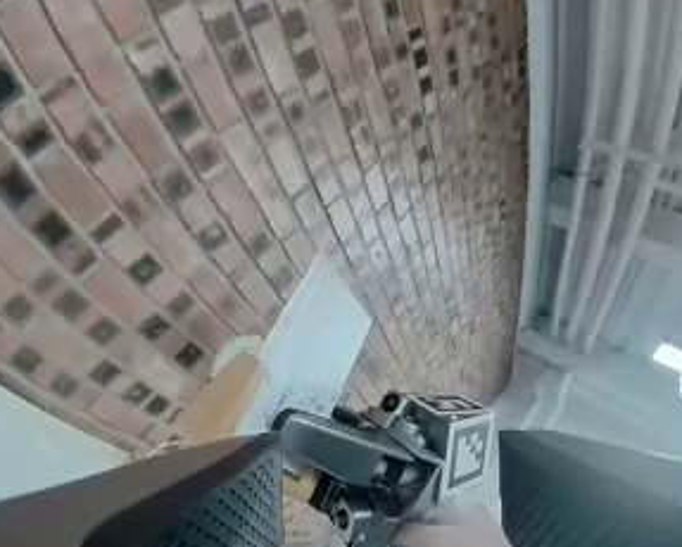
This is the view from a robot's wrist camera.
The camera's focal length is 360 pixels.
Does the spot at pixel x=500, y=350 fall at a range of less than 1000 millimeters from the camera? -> No.
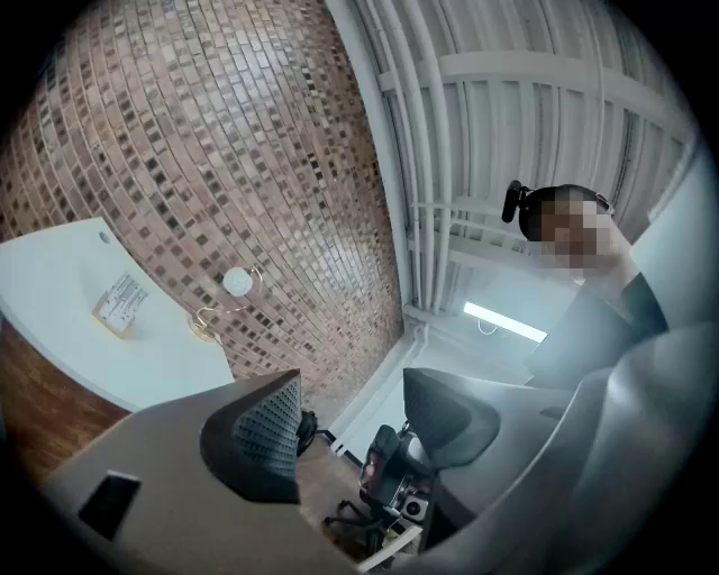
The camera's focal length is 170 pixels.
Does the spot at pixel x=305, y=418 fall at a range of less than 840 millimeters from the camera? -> No.
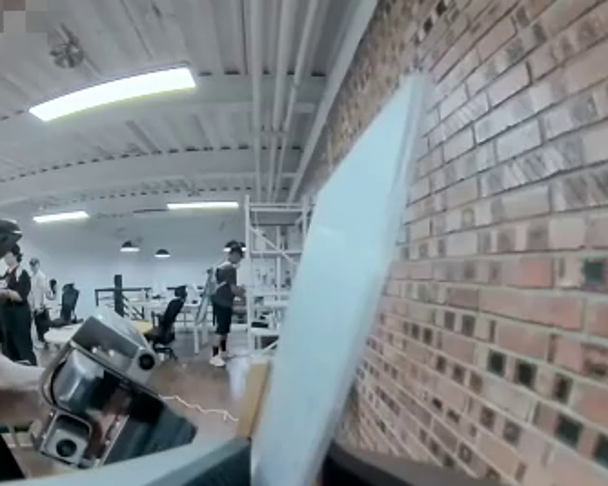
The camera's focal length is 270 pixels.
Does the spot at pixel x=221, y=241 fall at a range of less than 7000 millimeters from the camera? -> Yes.
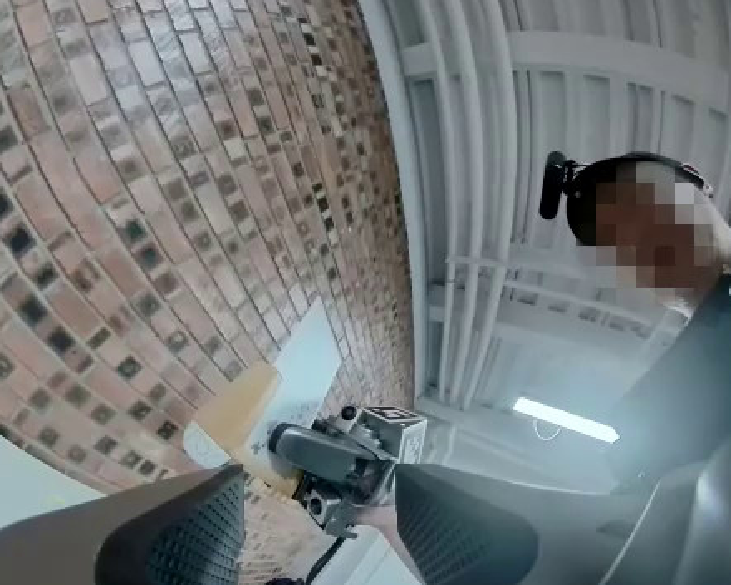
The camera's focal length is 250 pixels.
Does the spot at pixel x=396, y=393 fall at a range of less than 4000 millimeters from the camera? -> Yes.
